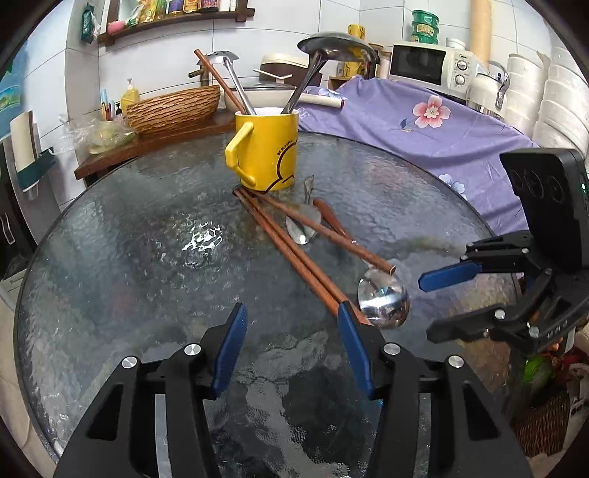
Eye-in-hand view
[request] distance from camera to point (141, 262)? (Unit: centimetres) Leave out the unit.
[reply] 18.8
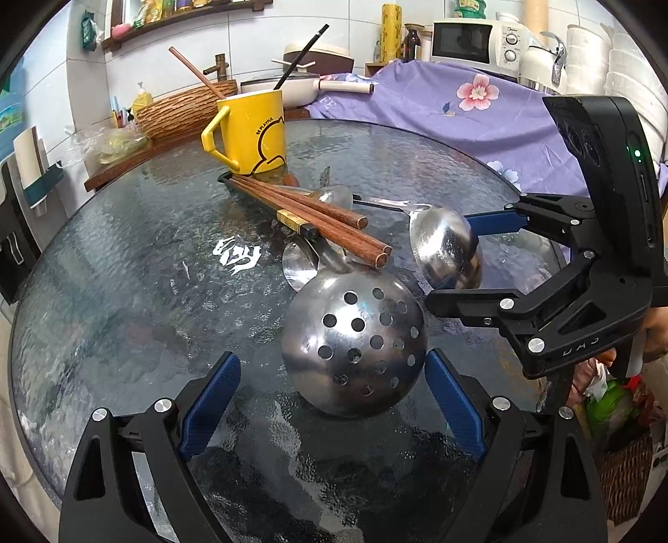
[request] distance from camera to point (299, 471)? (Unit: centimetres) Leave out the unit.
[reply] 8.6
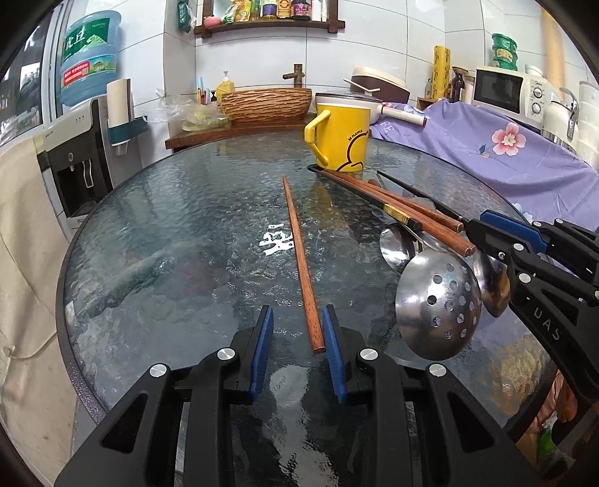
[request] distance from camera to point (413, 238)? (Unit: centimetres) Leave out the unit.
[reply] 15.0
